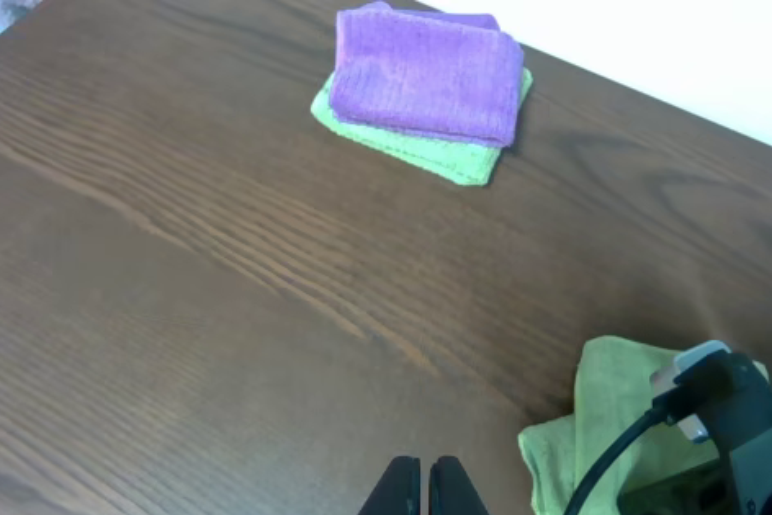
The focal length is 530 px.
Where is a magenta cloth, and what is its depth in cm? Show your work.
Location: (427, 67)
Edge pixels: (337, 64), (519, 84)
Size in pixels = √((519 − 337)² + (84 − 64)²) = 183 px
Physical size ≈ 15.1 cm
Distance = focal length × physical size / size in pixels = 530 × 15.1 / 183 = 43.7 cm
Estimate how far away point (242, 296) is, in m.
0.405
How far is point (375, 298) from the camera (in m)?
0.411
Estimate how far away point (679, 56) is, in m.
0.514
